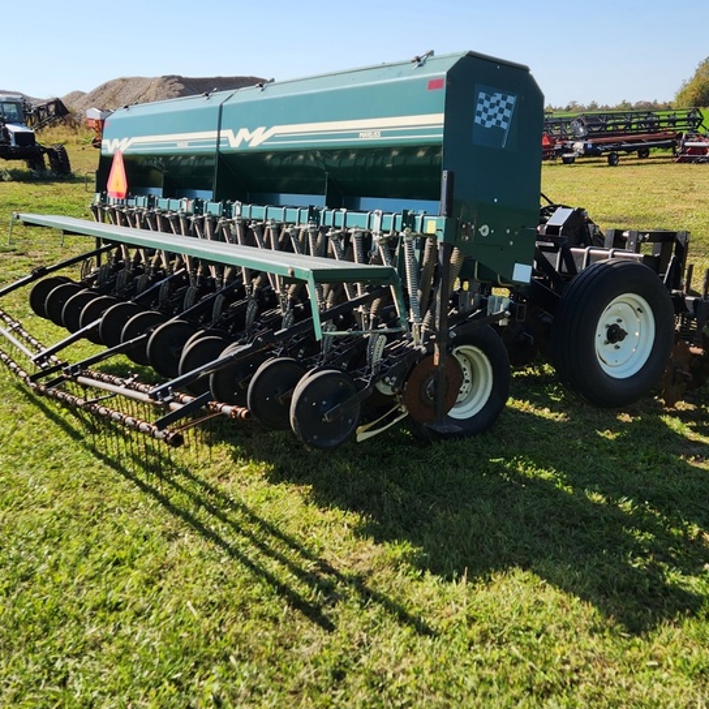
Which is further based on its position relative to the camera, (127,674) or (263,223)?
(263,223)

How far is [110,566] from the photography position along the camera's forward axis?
12.3 ft

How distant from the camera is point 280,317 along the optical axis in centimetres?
531

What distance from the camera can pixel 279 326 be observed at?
5376 millimetres

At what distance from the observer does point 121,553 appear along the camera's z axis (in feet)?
12.6

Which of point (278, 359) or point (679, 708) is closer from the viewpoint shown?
point (679, 708)

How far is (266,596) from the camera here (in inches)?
138

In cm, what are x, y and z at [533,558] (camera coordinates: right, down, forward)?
(87, 98, 374)

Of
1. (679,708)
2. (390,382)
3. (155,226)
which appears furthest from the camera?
(155,226)

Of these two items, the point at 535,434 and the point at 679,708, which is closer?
the point at 679,708

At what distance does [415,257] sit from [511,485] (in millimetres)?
1445

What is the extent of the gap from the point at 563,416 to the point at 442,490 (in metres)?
1.74

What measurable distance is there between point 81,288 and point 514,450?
4425 millimetres

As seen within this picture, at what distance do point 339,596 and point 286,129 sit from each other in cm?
375

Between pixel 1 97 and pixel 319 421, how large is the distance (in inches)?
1153

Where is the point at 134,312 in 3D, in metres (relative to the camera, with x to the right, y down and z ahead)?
(-1.72, -0.34, 6.24)

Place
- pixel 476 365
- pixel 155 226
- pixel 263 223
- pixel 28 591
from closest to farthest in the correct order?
1. pixel 28 591
2. pixel 476 365
3. pixel 263 223
4. pixel 155 226

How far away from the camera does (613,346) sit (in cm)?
539

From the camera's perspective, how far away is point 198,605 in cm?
343

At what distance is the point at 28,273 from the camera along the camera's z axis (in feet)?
36.8

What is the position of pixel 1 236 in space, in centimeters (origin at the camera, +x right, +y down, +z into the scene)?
(-638, -215, 1446)

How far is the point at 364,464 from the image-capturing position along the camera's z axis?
4785 millimetres

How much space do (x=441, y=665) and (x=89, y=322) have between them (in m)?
4.51
